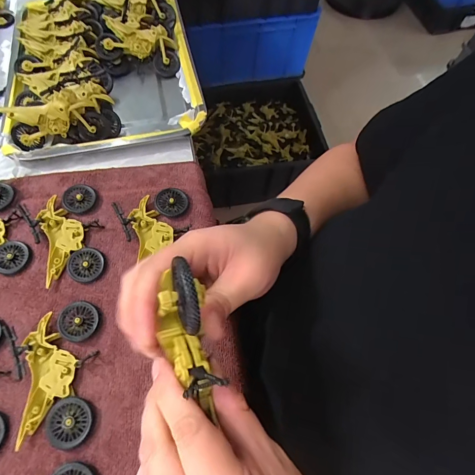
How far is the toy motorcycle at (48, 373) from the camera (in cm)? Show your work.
Opposite edges: (50, 312), (16, 451)
Physical span ≈ 12.7 cm
Span in the image = √((50 - 16)² + (451 - 312)²) = 143 px
Focal length ≈ 330 px
Distance = focal length × physical span / span in the image = 330 × 12.7 / 143 = 29.3 cm
